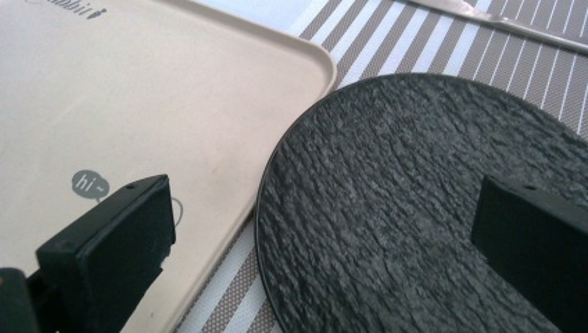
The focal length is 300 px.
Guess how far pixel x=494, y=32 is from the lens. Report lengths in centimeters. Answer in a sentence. Measured from the camera, pixel x=494, y=32 is 26.0 cm away.
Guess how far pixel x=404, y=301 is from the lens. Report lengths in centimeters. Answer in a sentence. Measured from the camera, pixel x=404, y=301 is 15.5 cm away.
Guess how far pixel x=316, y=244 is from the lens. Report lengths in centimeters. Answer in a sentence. Measured from the camera, pixel x=316, y=244 is 16.8 cm away.
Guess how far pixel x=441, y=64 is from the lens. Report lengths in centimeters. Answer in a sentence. Measured from the camera, pixel x=441, y=64 is 24.6 cm away.
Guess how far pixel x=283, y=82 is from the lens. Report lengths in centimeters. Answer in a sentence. Measured from the camera, pixel x=283, y=82 is 24.5 cm away.
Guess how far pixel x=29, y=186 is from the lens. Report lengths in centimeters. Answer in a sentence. Measured from the camera, pixel x=29, y=186 is 21.3 cm away.
